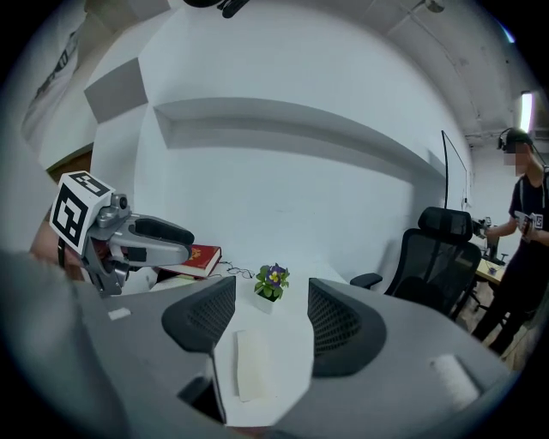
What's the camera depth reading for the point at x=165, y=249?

12.1cm

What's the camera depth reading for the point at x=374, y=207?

68.4cm

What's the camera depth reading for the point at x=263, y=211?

61.5cm

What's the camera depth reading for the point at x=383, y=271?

79.6cm

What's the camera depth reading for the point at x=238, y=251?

63.7cm

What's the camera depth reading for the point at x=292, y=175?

59.8cm

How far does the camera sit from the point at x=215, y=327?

6.4cm

